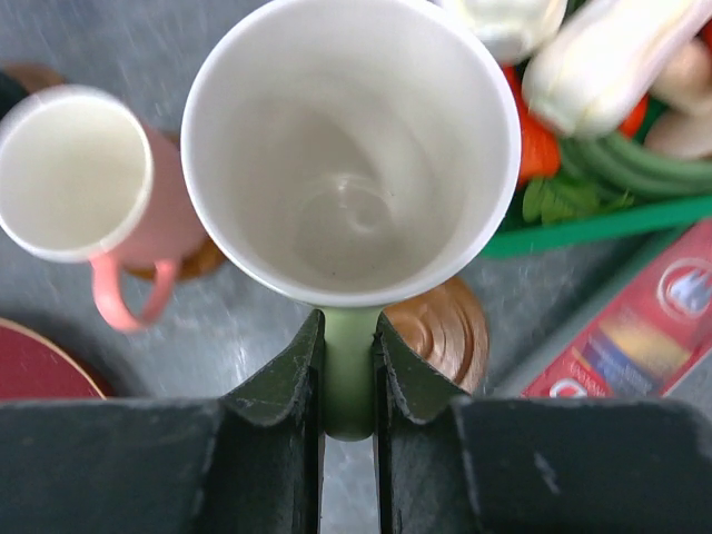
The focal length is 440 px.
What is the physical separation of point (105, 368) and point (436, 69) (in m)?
0.30

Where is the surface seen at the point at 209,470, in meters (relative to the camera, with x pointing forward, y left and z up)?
(0.031, 0.010, -0.014)

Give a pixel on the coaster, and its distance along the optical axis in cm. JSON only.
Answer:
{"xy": [445, 333], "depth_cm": 28.1}

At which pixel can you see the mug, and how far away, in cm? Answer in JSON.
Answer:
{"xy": [350, 156], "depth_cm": 15.1}

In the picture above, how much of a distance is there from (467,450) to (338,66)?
0.375 feet

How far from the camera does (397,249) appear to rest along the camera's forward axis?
151 millimetres

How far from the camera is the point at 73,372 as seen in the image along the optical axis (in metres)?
0.30

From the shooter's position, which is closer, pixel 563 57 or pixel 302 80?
pixel 302 80

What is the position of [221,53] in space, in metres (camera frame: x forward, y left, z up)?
(0.103, 0.031, 0.051)

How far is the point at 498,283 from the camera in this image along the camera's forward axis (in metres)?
0.29

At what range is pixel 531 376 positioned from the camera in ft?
0.82

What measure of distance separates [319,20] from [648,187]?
0.23 m

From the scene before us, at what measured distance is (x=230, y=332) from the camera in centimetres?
30.3

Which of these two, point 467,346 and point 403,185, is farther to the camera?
point 467,346

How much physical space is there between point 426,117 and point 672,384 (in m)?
0.22

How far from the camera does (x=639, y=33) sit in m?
0.21

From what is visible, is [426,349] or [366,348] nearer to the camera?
[366,348]

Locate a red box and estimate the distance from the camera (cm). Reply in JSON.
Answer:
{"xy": [634, 345], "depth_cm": 24.3}

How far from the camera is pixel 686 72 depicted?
23.6 cm

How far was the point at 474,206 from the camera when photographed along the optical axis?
0.11m
